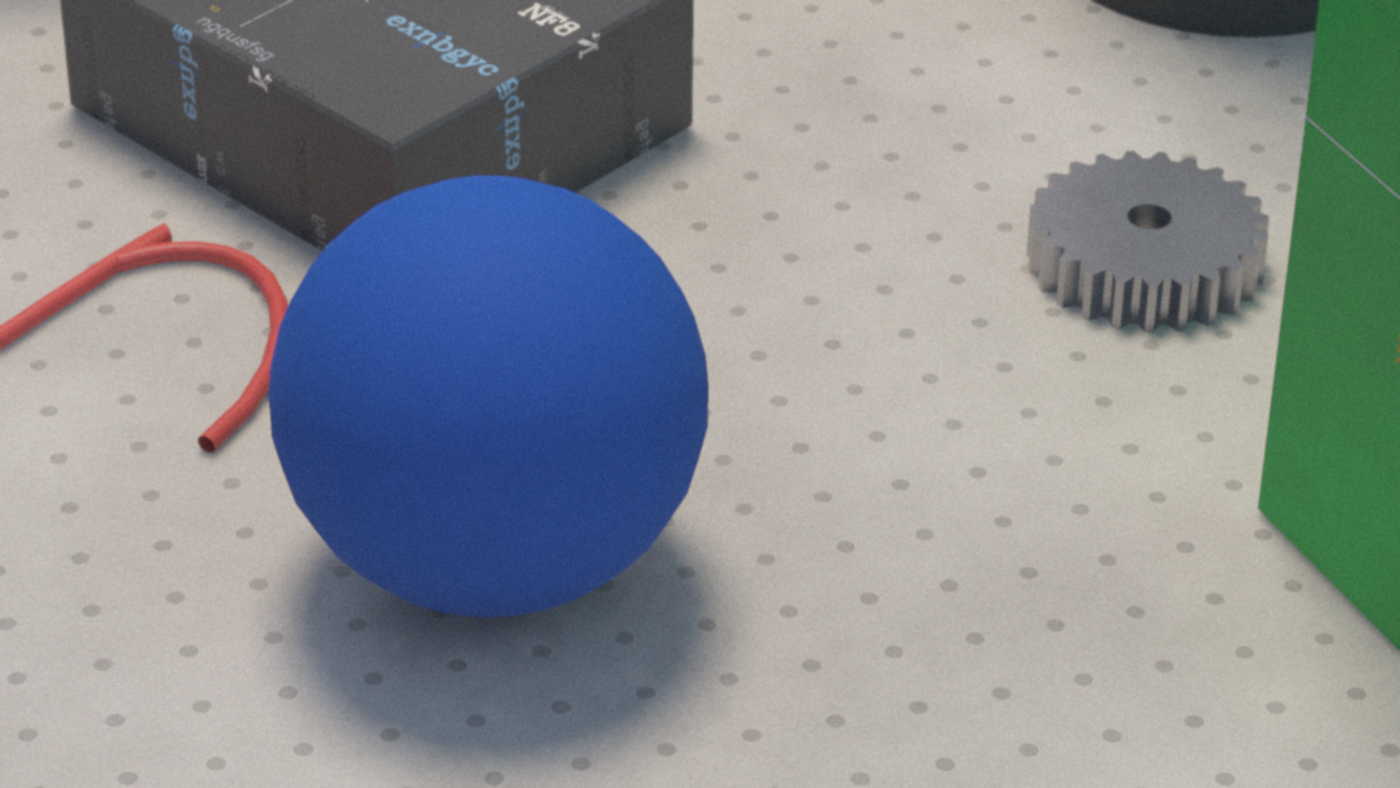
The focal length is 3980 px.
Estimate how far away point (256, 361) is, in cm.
66.6
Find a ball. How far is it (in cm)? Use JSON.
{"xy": [488, 396], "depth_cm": 57.1}
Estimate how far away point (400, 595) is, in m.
0.60
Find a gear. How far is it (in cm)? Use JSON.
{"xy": [1147, 241], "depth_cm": 68.0}
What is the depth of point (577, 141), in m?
0.70
